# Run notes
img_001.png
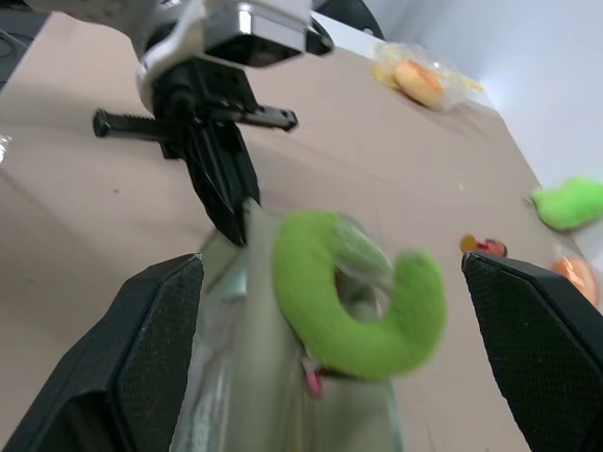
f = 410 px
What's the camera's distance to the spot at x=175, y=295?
around 0.083 meters
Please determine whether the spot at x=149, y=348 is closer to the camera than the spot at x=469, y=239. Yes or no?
yes
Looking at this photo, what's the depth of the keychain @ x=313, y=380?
around 0.143 meters
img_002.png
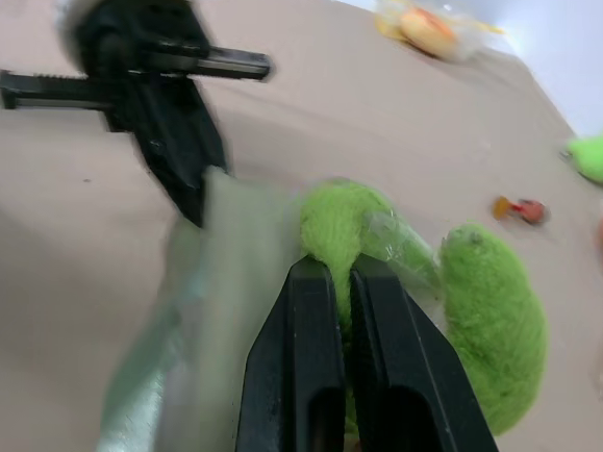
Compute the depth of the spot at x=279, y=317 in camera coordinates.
around 0.076 meters
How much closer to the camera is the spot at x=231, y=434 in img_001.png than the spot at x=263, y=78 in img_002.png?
0.077 meters
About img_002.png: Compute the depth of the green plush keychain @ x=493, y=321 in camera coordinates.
around 0.093 meters
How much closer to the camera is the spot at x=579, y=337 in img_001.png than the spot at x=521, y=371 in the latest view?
0.026 meters
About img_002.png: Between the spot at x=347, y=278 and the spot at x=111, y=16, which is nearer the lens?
the spot at x=347, y=278
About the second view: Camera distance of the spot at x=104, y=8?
around 0.154 meters
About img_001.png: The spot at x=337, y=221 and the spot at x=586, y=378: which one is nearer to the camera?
the spot at x=586, y=378
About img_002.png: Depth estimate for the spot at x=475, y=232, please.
around 0.101 meters
